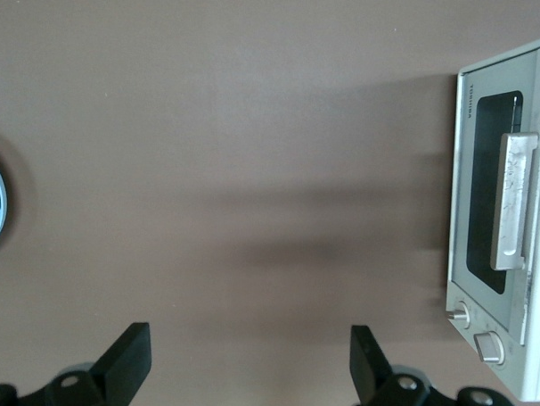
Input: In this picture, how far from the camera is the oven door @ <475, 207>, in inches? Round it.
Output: 17in
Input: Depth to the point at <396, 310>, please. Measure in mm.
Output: 550mm
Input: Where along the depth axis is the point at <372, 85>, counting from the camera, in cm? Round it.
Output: 49cm
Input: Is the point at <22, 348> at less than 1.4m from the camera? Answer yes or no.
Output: yes
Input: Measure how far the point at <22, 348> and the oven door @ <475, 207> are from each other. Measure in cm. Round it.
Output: 74cm
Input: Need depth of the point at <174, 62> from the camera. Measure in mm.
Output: 490mm
